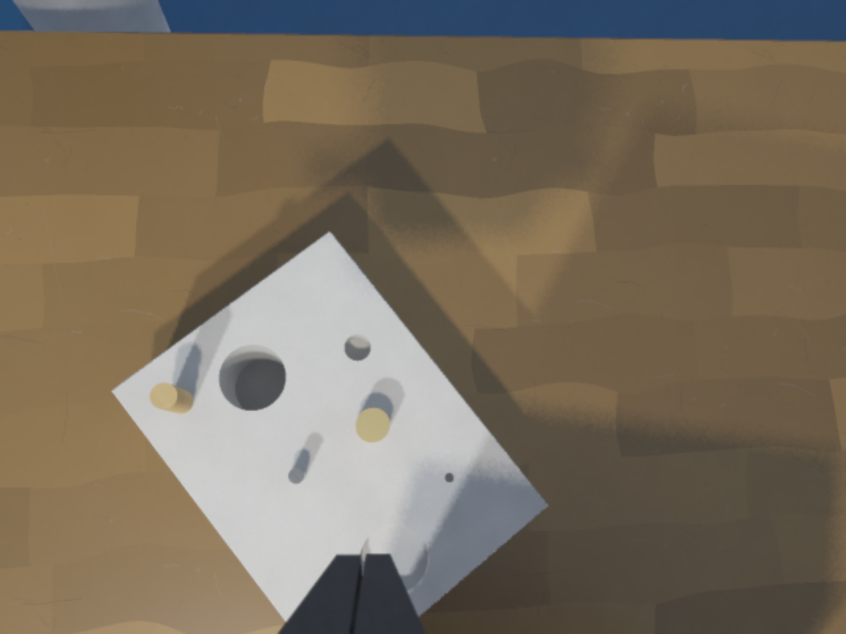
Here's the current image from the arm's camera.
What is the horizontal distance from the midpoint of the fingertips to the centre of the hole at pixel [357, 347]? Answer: 3 in
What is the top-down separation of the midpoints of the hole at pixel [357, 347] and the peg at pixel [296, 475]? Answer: 2 in
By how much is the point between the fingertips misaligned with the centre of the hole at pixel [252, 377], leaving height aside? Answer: 3 in
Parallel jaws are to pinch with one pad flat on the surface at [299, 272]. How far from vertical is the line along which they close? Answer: 0 deg
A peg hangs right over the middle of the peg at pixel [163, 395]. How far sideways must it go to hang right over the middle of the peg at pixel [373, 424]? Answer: 3 in
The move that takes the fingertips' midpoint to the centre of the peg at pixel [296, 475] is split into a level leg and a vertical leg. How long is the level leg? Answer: 1 in
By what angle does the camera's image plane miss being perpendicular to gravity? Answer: 11 deg
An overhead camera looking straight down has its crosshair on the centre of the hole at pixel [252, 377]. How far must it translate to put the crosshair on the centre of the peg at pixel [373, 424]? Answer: 2 in
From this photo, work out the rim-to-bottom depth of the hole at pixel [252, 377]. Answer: 2 in
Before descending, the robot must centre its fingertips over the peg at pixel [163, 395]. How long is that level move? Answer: 3 in
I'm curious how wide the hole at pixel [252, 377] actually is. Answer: 1 in
